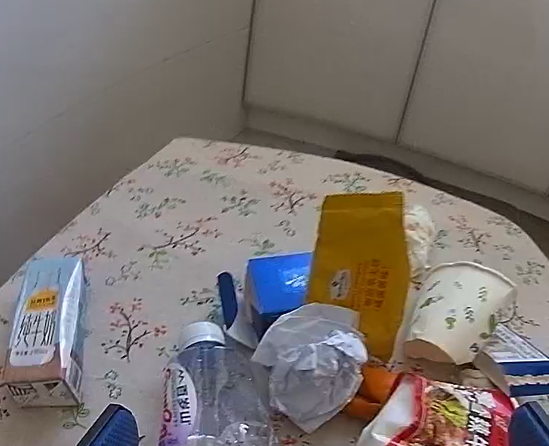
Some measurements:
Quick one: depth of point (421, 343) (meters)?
Roughly 0.306 meters.

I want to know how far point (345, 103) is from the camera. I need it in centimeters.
Estimated at 105.3 centimeters.

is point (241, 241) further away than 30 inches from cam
no

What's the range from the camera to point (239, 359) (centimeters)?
Estimated at 27.5 centimeters.

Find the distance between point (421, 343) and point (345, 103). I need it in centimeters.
Around 83.7 centimeters, point to point.

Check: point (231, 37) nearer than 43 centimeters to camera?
no

